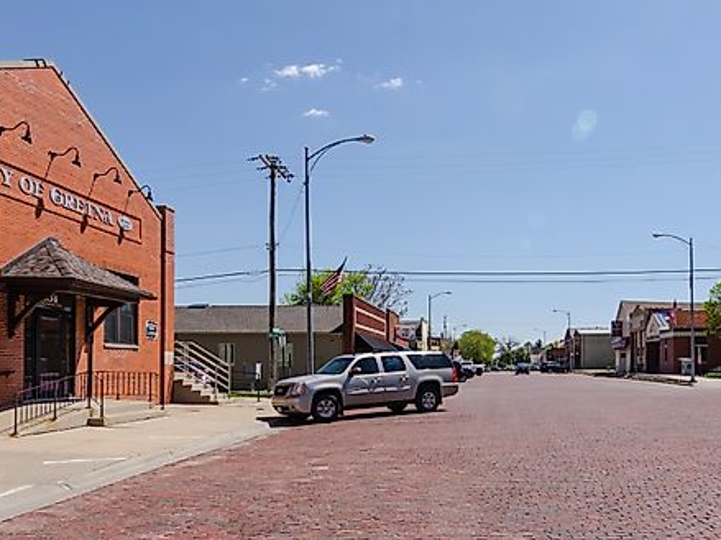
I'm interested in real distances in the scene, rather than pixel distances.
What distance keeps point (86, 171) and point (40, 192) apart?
2609 mm

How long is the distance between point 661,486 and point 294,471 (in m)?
5.35

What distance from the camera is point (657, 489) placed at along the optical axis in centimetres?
1014

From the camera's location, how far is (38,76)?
2237 cm

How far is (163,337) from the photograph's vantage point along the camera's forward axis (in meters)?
29.4

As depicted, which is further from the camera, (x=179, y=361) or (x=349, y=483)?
(x=179, y=361)

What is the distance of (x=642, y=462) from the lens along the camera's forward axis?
12775 mm

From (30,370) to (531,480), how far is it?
14440 mm

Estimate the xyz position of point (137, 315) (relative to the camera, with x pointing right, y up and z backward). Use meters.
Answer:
(-6.57, -1.43, -27.44)

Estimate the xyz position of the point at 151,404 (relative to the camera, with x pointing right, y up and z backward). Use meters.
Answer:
(-5.70, -3.77, -25.20)

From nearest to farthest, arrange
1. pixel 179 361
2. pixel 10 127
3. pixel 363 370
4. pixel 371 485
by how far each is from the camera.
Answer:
pixel 371 485
pixel 10 127
pixel 363 370
pixel 179 361

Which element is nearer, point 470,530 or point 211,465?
point 470,530

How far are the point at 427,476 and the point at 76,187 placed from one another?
1534cm

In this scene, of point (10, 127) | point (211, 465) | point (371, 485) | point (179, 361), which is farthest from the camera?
point (179, 361)

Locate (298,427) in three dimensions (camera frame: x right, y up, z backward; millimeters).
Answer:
(-1542, -3980, -22373)

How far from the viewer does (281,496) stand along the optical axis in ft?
35.0

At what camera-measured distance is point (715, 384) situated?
166 ft

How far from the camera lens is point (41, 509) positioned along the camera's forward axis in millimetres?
10572

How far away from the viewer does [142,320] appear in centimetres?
2763

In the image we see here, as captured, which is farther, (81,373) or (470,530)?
(81,373)

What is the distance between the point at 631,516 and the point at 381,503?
282 centimetres

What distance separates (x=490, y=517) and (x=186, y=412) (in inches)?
746

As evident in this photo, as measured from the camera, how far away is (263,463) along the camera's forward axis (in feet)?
47.2
